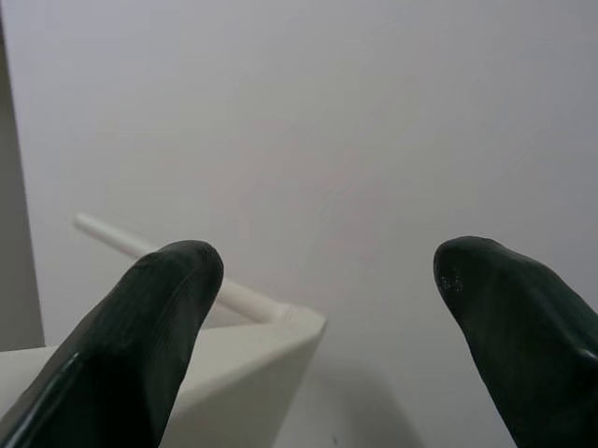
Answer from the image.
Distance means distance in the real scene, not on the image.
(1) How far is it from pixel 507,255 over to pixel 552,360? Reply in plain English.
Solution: Measured in 3D, the distance from pixel 507,255 to pixel 552,360 is 24 mm.
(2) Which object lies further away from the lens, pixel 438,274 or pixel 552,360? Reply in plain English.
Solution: Out of pixel 438,274 and pixel 552,360, the one further from the camera is pixel 438,274.
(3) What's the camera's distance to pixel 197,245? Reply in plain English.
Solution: In camera coordinates, pixel 197,245 has a depth of 93 mm.
